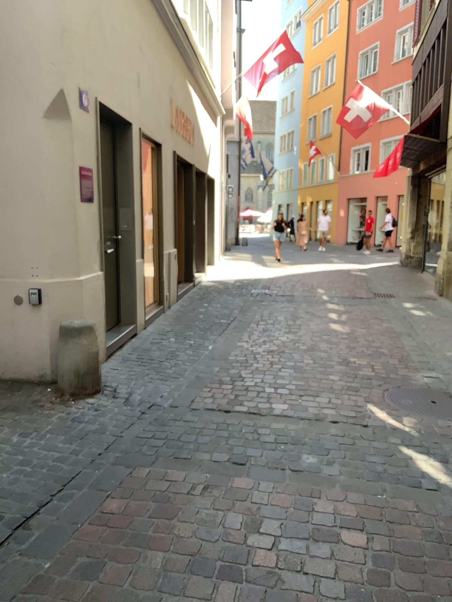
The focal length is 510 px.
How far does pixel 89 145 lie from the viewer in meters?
4.29

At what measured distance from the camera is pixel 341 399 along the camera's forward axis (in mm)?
3850

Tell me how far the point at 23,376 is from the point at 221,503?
234 cm

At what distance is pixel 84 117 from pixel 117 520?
320 centimetres

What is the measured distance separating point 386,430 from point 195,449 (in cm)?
127

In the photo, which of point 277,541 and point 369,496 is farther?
point 369,496

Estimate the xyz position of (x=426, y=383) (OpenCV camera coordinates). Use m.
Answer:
(1.69, 0.71, 4.30)

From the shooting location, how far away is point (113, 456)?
2.89 m

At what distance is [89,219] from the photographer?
442 centimetres

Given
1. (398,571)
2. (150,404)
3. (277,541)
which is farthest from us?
(150,404)

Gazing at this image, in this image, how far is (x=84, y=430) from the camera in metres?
3.23

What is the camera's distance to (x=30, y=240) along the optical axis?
393 centimetres

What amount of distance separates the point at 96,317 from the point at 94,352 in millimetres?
699

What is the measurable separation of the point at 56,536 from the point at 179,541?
0.53 metres

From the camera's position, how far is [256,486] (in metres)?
2.57

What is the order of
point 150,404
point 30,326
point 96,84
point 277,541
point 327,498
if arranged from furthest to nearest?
point 96,84, point 30,326, point 150,404, point 327,498, point 277,541

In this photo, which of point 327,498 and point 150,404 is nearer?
point 327,498

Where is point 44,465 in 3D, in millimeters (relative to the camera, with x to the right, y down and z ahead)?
(-995, 909, 2766)

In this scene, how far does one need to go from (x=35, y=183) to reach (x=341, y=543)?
3.21m

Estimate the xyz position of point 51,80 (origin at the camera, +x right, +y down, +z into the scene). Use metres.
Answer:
(-1.31, -1.64, 3.78)

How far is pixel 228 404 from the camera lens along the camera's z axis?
3730mm

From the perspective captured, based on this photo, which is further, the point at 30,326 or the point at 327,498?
the point at 30,326

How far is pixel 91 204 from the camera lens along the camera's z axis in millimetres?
4430
